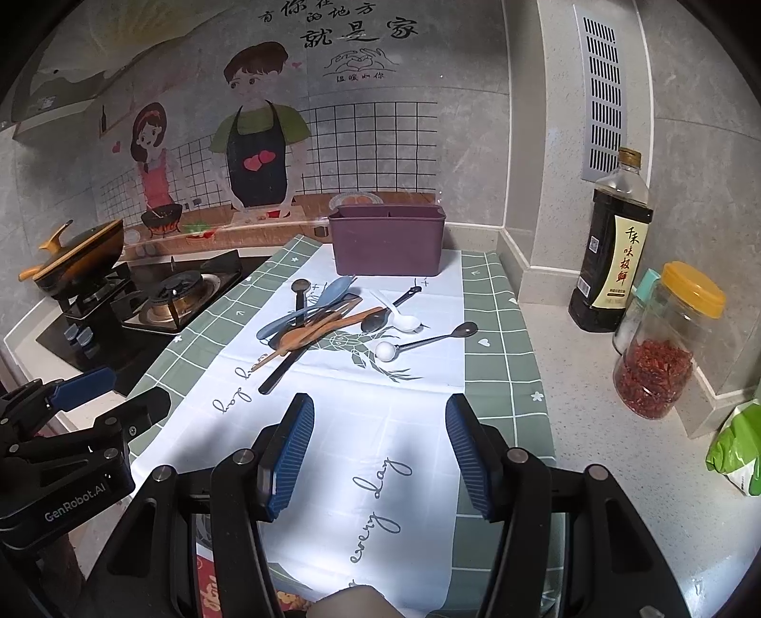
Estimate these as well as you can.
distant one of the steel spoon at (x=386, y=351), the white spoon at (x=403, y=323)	The white spoon
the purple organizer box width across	0.179 m
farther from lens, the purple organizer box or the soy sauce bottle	The purple organizer box
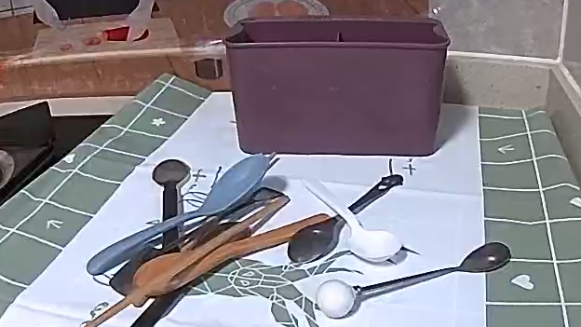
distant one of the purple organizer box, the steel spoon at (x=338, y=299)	The purple organizer box
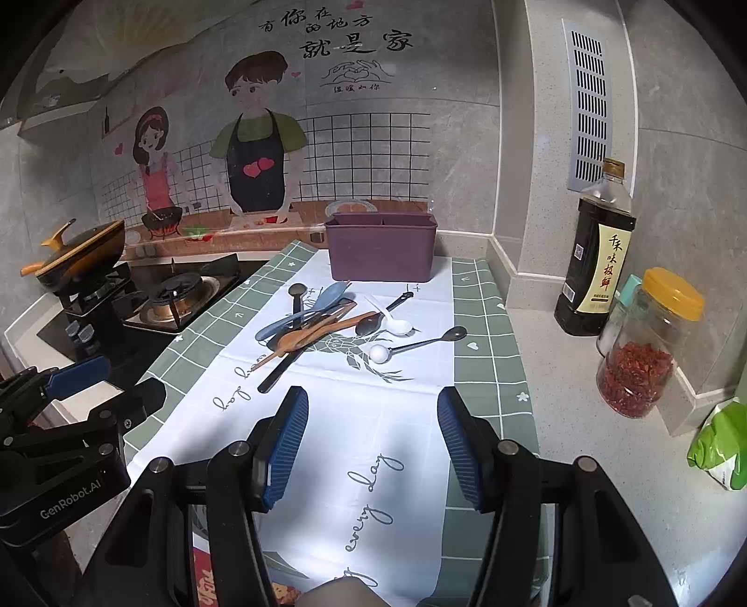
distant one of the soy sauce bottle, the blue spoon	The blue spoon
